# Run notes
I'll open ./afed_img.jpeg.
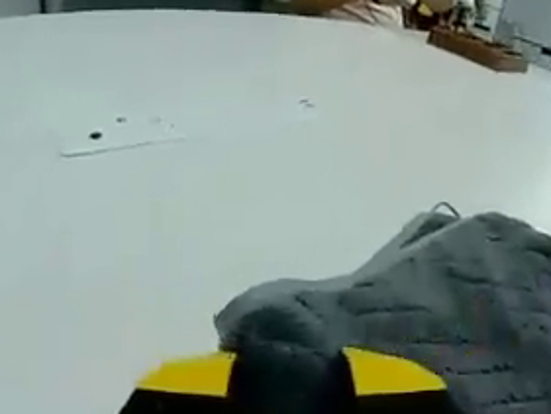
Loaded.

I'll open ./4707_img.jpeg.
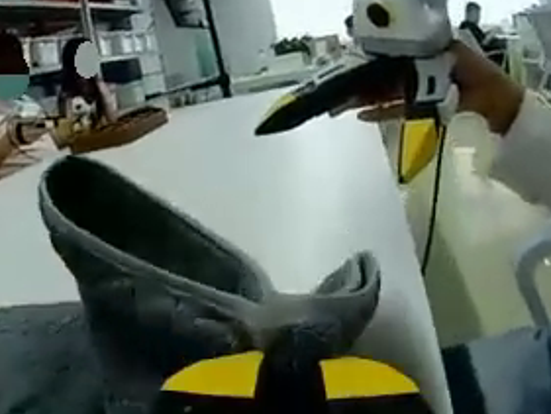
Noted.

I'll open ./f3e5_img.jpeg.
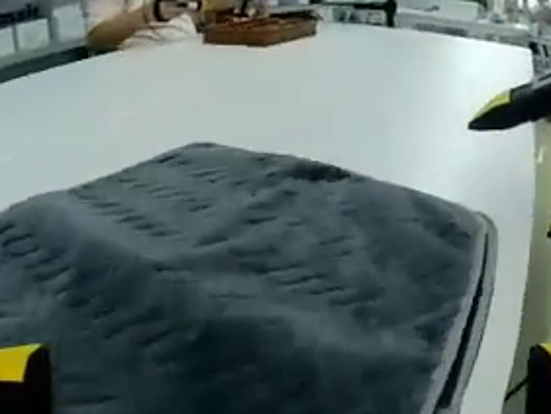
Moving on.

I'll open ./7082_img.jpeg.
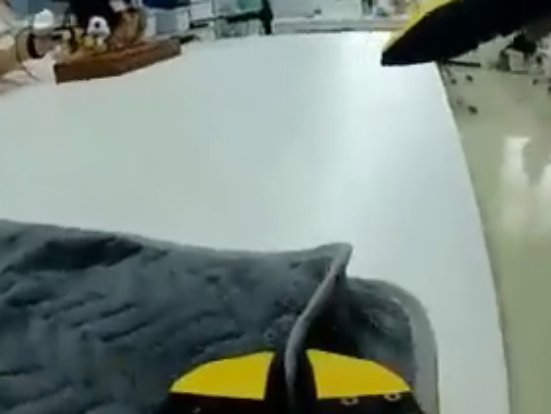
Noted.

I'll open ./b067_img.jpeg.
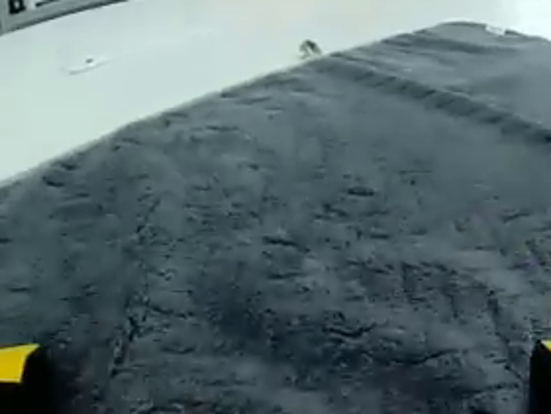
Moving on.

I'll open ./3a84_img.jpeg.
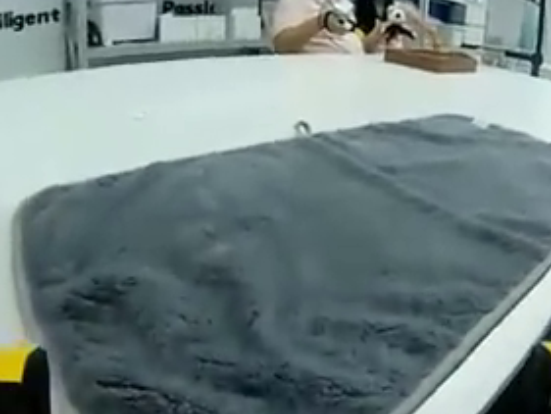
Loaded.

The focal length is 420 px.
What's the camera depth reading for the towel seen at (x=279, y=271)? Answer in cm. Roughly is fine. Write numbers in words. Twenty-six centimetres
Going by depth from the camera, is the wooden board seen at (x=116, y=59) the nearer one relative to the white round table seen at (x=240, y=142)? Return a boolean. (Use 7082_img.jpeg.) False
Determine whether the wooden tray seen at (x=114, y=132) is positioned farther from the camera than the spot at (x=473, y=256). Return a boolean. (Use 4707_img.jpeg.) False
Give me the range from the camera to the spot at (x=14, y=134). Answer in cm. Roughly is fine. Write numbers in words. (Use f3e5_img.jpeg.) Fifty-four centimetres
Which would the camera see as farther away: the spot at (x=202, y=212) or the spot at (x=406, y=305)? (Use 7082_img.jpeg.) The spot at (x=202, y=212)
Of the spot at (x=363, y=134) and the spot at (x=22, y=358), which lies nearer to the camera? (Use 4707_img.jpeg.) The spot at (x=22, y=358)
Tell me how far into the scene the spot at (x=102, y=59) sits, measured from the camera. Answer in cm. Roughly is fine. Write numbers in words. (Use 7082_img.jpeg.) Ninety-five centimetres
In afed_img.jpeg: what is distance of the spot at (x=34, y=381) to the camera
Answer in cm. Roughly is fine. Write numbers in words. Thirteen centimetres
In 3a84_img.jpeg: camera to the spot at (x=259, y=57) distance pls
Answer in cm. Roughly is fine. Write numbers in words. One hundred thirty-three centimetres
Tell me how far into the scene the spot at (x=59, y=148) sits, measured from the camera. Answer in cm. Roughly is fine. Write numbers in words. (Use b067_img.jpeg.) Twenty-four centimetres
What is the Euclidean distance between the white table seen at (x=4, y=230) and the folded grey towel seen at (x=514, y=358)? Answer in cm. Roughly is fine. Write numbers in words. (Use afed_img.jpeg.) Twenty-five centimetres
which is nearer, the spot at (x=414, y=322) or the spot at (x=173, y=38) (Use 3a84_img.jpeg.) The spot at (x=414, y=322)
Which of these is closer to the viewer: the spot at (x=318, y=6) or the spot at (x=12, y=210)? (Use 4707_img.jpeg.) The spot at (x=12, y=210)
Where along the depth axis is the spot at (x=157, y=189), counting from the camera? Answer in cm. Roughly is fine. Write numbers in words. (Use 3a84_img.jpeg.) Thirty-six centimetres
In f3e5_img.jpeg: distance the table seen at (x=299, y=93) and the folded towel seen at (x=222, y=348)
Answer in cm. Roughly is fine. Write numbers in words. Fifty-five centimetres
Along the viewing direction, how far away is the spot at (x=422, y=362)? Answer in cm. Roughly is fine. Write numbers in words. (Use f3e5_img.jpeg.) Nineteen centimetres
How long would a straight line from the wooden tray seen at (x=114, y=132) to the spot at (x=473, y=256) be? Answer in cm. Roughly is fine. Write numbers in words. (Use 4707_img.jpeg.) One hundred fifty-four centimetres
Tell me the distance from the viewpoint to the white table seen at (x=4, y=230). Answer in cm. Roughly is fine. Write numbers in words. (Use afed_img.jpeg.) Nineteen centimetres
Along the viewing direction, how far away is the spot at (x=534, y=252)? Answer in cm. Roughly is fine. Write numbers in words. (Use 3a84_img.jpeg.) Twenty-nine centimetres
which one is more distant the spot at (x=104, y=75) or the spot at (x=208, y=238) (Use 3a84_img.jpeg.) The spot at (x=104, y=75)
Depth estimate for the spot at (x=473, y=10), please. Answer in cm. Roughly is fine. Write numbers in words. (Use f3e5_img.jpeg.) Two hundred ninety centimetres
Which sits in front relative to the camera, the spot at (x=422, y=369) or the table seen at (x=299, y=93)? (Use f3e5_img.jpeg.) The spot at (x=422, y=369)
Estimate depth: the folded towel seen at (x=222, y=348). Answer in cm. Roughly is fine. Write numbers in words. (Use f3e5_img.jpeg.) Twenty centimetres
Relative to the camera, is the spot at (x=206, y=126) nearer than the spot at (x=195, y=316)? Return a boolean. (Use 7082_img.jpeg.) False
